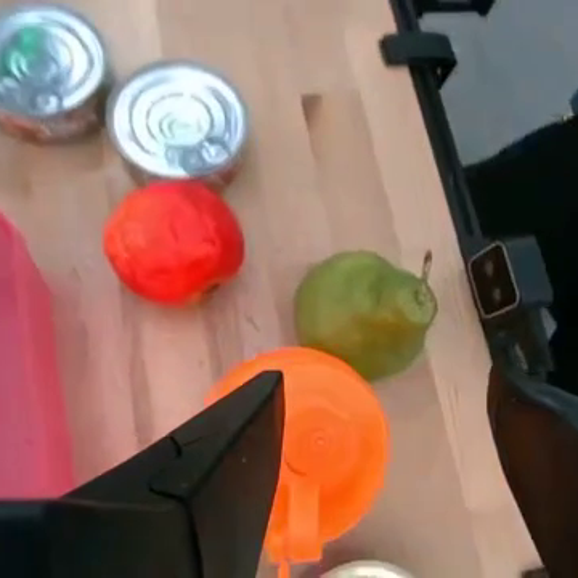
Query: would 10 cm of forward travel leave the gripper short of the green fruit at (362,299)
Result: Yes
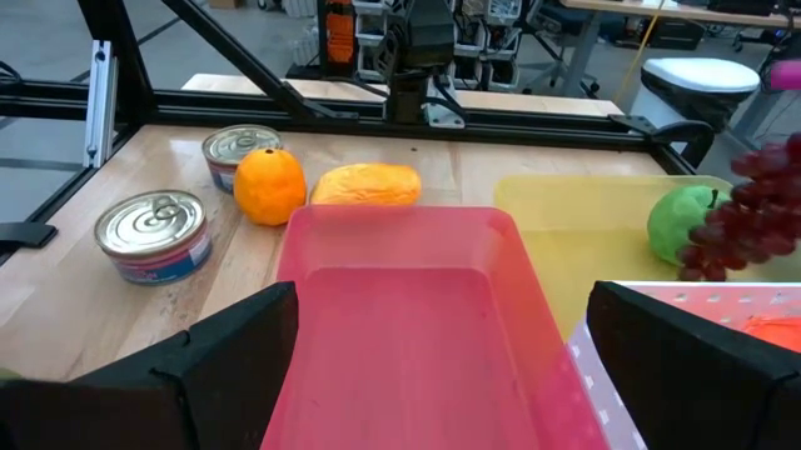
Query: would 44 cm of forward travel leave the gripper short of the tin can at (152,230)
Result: No
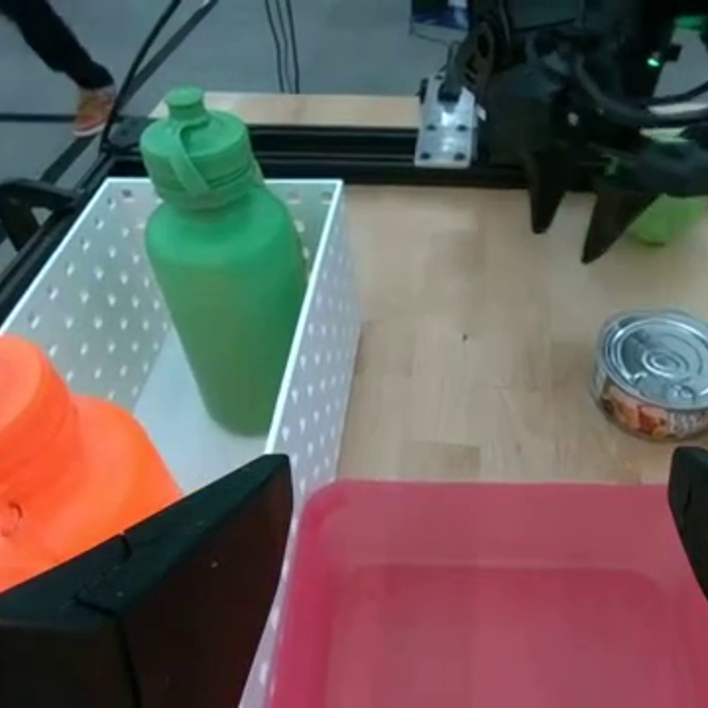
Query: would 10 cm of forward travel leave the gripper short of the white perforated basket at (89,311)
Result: Yes
